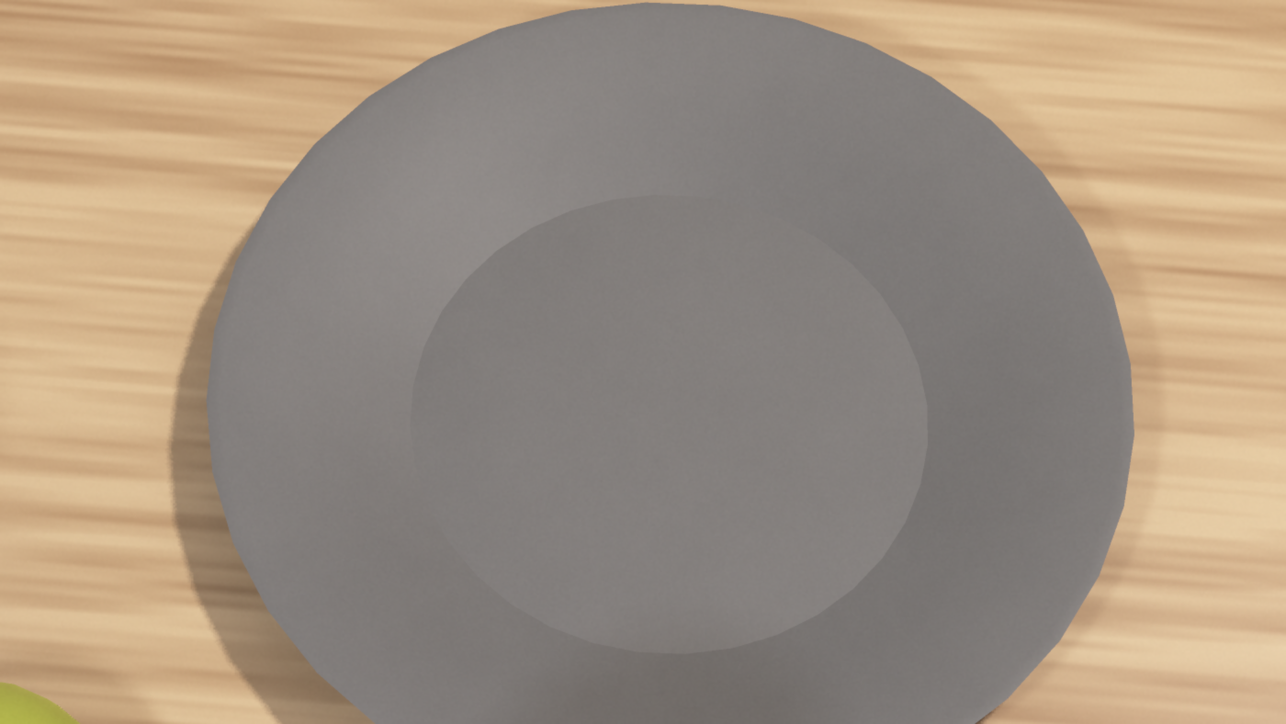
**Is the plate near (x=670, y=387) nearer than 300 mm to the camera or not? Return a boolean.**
false

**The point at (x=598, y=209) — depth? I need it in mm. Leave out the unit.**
709

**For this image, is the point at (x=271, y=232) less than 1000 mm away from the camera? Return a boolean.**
true

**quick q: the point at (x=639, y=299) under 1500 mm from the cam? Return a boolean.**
true

